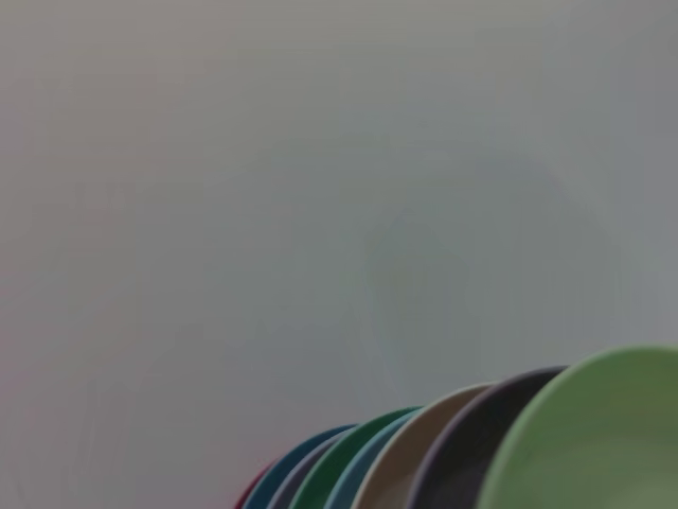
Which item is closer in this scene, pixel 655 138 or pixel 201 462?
pixel 201 462

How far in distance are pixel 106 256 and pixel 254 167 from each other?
123mm

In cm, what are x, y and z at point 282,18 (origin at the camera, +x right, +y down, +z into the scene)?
(-3.8, -18.4, 50.0)

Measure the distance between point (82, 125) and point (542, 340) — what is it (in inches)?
15.05

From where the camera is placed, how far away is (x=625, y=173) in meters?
0.59

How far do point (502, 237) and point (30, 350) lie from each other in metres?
0.36

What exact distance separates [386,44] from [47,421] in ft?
1.23

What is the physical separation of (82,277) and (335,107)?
226 mm

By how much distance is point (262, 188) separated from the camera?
0.47 m

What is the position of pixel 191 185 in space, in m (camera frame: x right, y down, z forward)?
(-0.100, -0.051, 0.458)

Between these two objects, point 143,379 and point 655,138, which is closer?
point 143,379

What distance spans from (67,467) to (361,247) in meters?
0.25

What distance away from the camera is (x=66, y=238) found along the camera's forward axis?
16.61 inches

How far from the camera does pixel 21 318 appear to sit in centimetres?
40.3

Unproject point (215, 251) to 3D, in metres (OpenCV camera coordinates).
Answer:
(-0.082, -0.004, 0.456)

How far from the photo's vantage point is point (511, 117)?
21.99 inches

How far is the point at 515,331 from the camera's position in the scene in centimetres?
51.9

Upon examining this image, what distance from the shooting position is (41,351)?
0.41 metres

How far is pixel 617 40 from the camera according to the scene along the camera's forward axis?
0.62 metres

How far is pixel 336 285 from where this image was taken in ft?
1.57
